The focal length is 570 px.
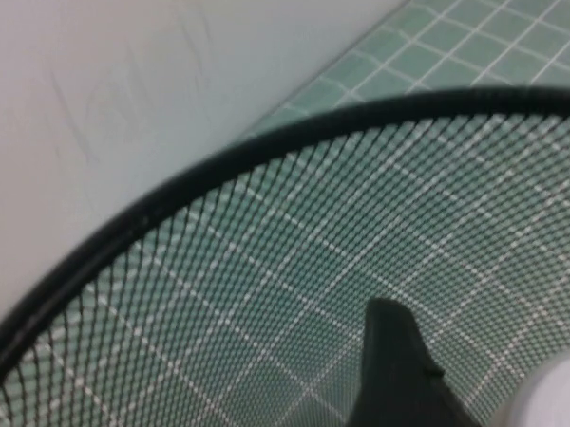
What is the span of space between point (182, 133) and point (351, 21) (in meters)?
0.214

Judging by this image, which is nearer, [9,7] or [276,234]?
[9,7]

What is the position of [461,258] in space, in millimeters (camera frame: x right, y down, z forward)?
(132, 34, 434)

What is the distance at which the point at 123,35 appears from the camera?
363 mm

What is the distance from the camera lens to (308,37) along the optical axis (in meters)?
0.516

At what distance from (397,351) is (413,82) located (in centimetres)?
49.9

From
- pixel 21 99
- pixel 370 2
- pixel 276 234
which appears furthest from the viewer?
pixel 370 2

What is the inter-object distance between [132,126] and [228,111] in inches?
3.89

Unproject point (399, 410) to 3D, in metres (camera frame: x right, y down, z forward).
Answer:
(0.014, 0.024, 0.069)

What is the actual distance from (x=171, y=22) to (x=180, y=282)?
190 millimetres

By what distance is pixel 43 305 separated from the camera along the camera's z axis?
0.449ft

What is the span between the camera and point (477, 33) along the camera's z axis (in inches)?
23.06

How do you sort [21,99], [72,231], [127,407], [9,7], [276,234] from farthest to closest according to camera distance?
[276,234] > [72,231] > [127,407] > [21,99] > [9,7]

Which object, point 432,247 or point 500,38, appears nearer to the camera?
point 432,247

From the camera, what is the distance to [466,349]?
0.392 metres

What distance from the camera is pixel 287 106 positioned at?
1.800 feet

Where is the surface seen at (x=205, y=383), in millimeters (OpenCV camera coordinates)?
(-54, 116, 387)

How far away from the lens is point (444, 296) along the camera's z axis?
0.417 metres

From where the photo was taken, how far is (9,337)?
13.2 cm

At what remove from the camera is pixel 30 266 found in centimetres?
40.5

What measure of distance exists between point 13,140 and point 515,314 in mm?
345

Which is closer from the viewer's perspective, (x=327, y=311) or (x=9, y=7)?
(x=9, y=7)

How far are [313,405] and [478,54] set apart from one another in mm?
380
